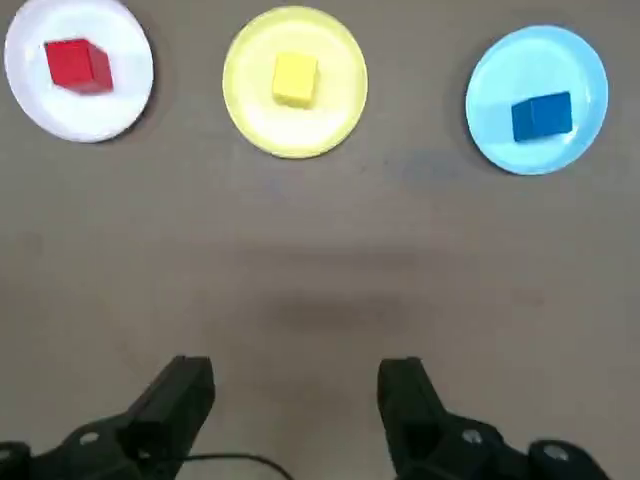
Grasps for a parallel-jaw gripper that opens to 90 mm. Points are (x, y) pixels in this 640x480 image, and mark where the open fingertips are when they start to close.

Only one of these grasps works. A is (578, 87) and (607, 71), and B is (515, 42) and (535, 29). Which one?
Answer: A

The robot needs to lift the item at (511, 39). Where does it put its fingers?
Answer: [[544, 156], [550, 178]]

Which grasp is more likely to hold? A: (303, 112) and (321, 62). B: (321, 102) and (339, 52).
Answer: A

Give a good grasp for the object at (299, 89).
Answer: [[267, 78], [323, 89]]

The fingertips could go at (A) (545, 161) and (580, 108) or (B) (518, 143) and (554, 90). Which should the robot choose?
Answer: B

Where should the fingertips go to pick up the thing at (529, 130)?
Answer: [[538, 85], [542, 149]]

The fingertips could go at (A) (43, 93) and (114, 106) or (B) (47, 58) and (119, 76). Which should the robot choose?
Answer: B

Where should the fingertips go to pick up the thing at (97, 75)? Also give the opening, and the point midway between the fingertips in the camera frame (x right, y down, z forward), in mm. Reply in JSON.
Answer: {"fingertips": [[81, 105], [100, 37]], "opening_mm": 86, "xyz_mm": [-290, -216, 480]}

